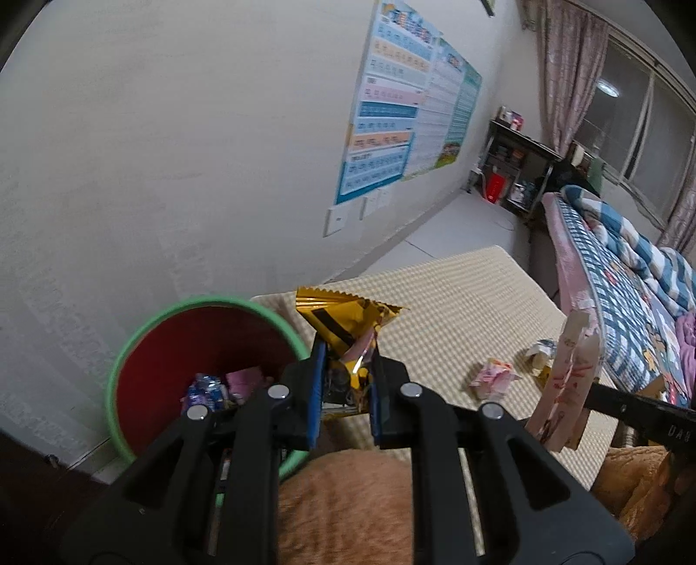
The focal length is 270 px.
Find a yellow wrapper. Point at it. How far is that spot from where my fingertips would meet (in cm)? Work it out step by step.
Where the fingertips would meet: pixel (345, 344), depth ~ 13.1 cm
Yellow wrapper: pixel (339, 316), depth ~ 10.7 cm
Ahead = object depth - fingertip depth = 10.7 - 13.1 = -2.4 cm
Right of the fingertips ~ -0.2 cm
Down from the fingertips ~ -1.8 cm
Total distance = sqrt(ahead**2 + right**2 + down**2) = sqrt((-2.4)**2 + (-0.2)**2 + (-1.8)**2) = 3.0 cm
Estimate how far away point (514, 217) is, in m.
2.101
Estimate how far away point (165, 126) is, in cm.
25.5
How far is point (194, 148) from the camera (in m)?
0.314
